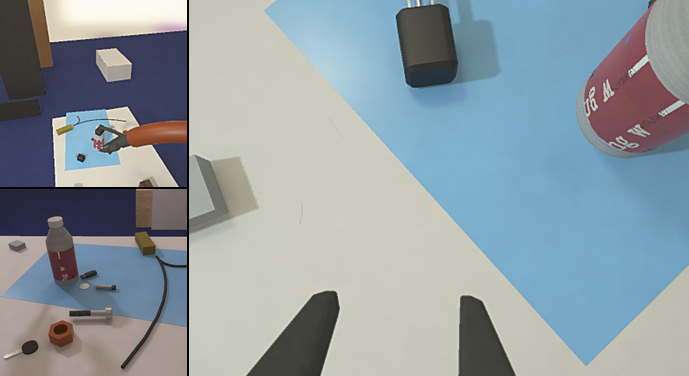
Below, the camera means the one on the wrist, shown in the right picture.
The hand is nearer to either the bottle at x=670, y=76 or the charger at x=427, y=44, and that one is the bottle.
